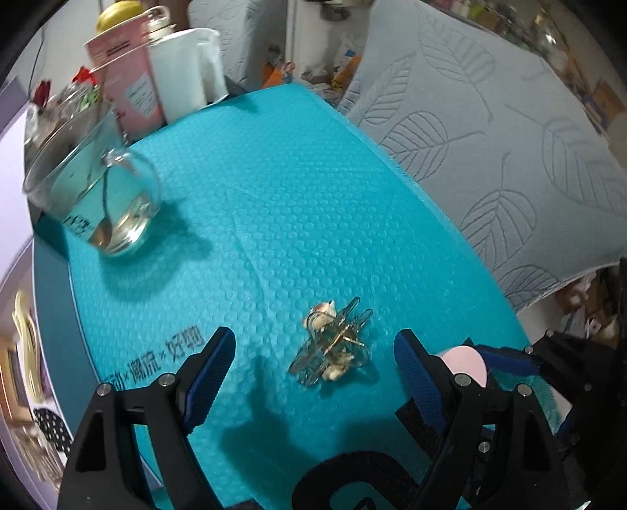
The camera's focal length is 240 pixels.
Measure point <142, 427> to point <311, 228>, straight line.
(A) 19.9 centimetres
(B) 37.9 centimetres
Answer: A
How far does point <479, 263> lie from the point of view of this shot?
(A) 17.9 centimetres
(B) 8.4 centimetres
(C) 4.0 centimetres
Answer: A
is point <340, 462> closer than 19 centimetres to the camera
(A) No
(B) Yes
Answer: B
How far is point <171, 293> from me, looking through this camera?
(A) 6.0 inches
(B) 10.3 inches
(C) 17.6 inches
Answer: A
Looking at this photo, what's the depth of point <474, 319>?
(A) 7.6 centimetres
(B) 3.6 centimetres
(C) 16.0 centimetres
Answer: C
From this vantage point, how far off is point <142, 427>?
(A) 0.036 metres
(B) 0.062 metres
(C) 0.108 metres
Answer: C
